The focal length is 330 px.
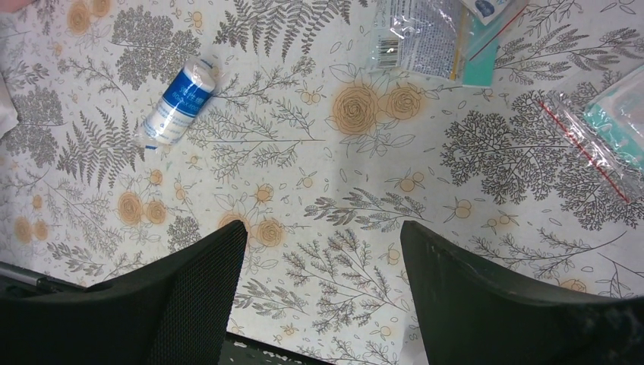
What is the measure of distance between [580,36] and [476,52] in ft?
0.224

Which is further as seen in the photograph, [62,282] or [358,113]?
[62,282]

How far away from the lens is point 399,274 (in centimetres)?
27.9

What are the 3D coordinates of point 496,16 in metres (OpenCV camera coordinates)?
(0.124, -0.123, 0.236)

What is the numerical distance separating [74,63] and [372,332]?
462 millimetres

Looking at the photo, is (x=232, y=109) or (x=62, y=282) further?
(x=62, y=282)

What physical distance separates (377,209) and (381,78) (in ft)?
0.360

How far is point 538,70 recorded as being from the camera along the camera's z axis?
23.4cm

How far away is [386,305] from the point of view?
285 millimetres

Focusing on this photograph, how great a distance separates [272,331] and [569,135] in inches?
12.06

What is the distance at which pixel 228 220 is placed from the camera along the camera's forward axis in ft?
1.105

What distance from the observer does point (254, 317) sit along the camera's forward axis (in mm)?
334

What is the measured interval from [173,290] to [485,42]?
249 mm

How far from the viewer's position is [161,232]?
37.0cm

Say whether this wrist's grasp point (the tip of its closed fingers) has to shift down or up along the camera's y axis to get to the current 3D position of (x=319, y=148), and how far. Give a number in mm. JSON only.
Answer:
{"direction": "up", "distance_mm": 52}

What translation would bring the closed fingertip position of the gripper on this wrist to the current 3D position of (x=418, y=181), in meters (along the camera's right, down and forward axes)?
(0.077, -0.022, 0.119)

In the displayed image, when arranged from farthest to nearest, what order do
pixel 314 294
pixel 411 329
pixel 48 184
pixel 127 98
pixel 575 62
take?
pixel 48 184 > pixel 127 98 > pixel 314 294 > pixel 411 329 > pixel 575 62

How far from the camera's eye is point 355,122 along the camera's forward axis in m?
0.283

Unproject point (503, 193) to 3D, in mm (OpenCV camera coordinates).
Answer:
(135, 5, 247)

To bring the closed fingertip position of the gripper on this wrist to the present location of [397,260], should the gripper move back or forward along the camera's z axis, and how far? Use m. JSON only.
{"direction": "forward", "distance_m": 0.130}

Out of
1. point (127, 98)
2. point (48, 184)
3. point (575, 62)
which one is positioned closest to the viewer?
point (575, 62)

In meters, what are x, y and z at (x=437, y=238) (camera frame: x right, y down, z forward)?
(0.041, 0.019, 0.119)

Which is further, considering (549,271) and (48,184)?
(48,184)

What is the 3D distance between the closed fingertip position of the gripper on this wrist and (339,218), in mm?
146

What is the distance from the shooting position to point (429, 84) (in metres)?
0.260

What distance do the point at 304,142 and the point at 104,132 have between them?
0.862ft

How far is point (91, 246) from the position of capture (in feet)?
1.355
